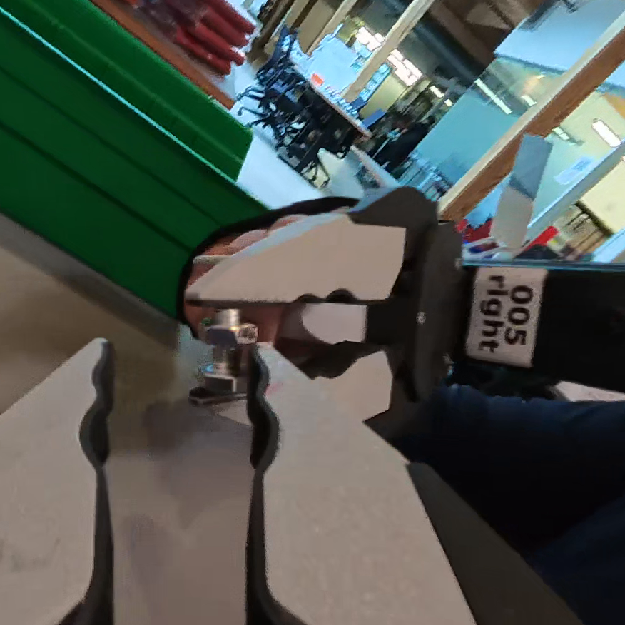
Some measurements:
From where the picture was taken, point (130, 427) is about 27.6 centimetres away.
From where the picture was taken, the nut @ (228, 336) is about 14.4 centimetres away.
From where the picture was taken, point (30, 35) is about 29.2 centimetres away.
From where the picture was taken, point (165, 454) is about 27.9 centimetres away.
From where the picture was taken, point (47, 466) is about 8.2 centimetres away.
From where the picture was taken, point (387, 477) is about 9.3 centimetres away.
